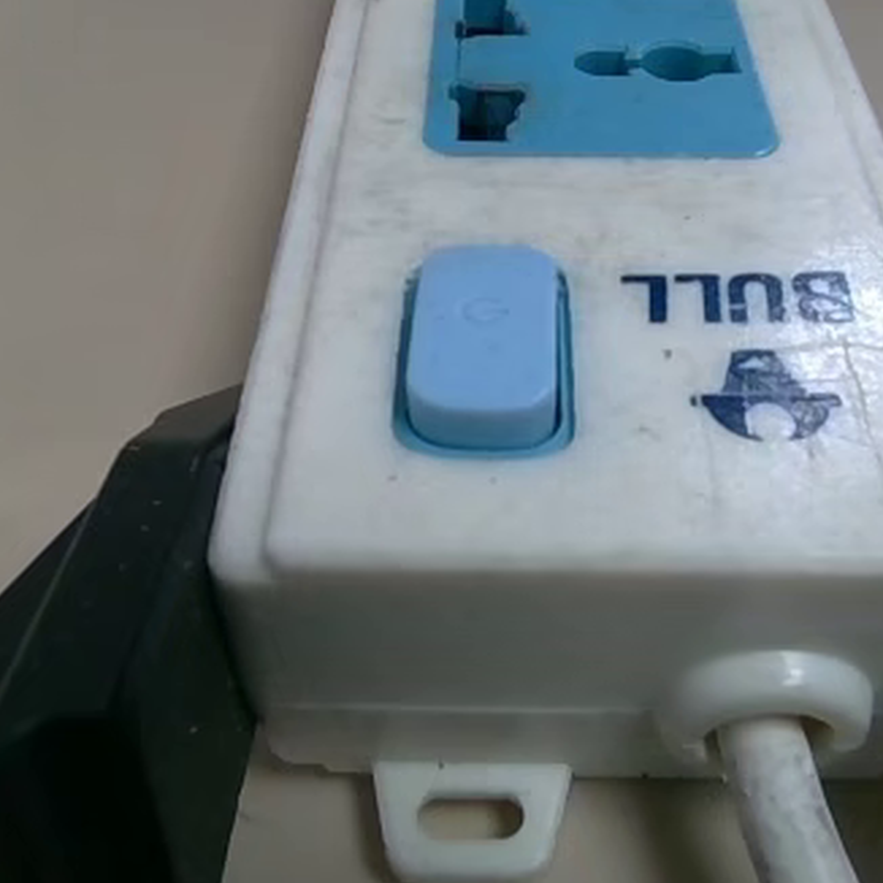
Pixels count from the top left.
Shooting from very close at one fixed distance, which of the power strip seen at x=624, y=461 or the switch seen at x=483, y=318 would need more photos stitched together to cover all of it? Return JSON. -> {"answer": "the power strip"}
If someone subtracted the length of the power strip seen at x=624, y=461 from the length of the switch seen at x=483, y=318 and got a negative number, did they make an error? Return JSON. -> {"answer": "no"}
